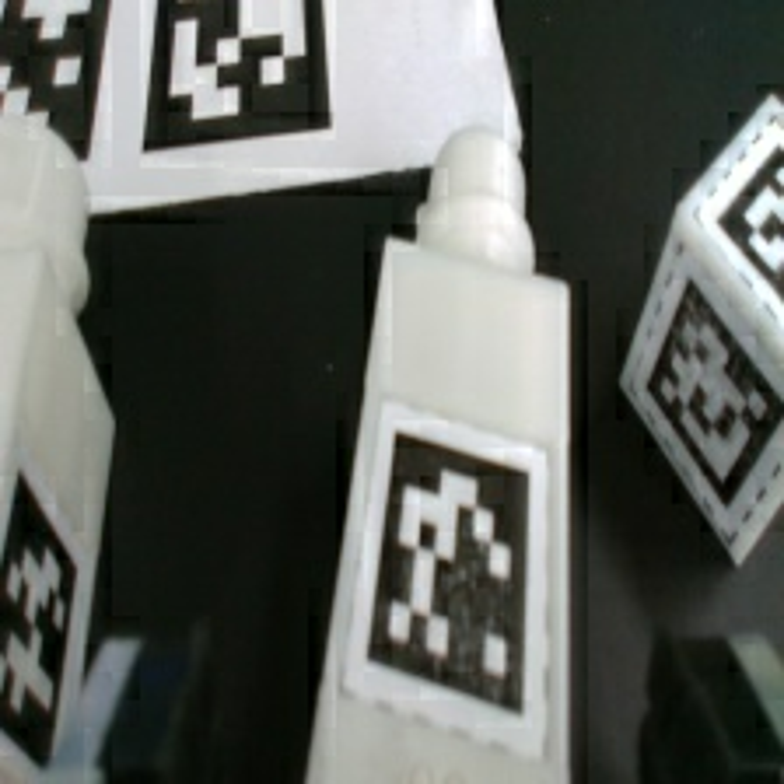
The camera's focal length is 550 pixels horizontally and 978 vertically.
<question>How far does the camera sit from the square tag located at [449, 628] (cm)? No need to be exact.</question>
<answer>It's roughly 7 cm from the lens.</answer>
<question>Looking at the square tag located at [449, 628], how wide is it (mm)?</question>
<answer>It's about 25 mm across.</answer>
